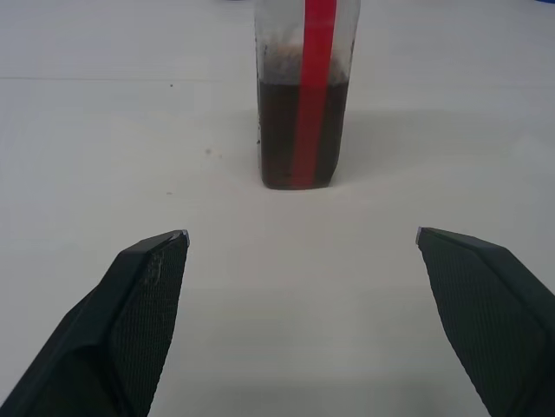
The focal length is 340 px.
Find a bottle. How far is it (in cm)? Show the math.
Pixel: (305, 36)
Edge pixels: (257, 94), (346, 94)
Span in the image = 346 − 257 = 89 px
True span ≈ 4.2 cm
Distance from the camera = focal length × true span ÷ span in the image = 340 × 4.2 ÷ 89 = 16.0 cm
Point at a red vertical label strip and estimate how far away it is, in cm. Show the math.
Pixel: (309, 74)
Edge pixels: (299, 92), (325, 94)
Span in the image = √((325 − 299)² + (94 − 92)²) = 26 px
True span ≈ 1.2 cm
Distance from the camera = focal length × true span ÷ span in the image = 340 × 1.2 ÷ 26 = 15.7 cm
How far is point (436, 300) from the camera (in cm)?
9.3
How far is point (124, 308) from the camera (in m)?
0.06
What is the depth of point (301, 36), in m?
0.15
